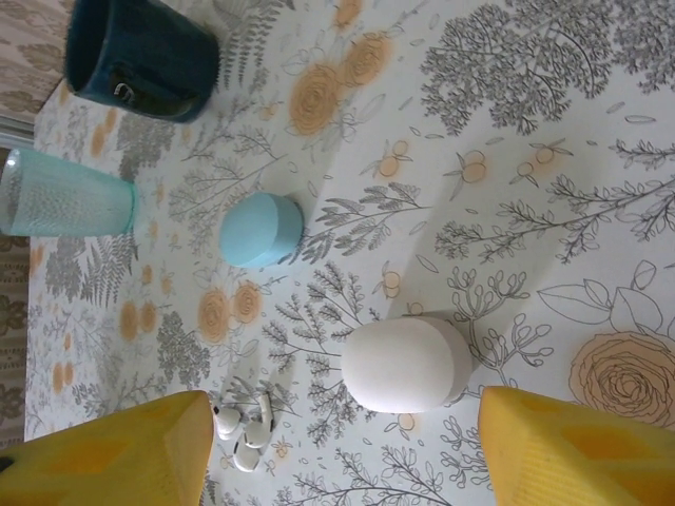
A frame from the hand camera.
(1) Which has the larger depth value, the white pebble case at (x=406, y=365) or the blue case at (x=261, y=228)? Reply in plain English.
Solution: Out of the white pebble case at (x=406, y=365) and the blue case at (x=261, y=228), the one further from the camera is the blue case.
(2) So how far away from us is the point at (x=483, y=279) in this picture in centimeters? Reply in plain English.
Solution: The estimated depth of the point at (x=483, y=279) from the camera is 18 centimeters.
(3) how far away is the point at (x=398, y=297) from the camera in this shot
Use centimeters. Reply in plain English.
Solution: Measured from the camera, the point at (x=398, y=297) is 21 centimeters away.
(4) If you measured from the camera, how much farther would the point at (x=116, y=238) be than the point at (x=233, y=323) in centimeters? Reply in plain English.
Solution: From the camera, the point at (x=116, y=238) is more distant than the point at (x=233, y=323) by 14 centimeters.
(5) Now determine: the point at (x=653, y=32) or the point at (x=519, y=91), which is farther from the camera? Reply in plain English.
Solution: Checking the point at (x=653, y=32) against the point at (x=519, y=91), the farther from the camera turns out to be the point at (x=519, y=91).
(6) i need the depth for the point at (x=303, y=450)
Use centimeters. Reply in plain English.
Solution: The point at (x=303, y=450) lies at roughly 24 centimeters from the camera.
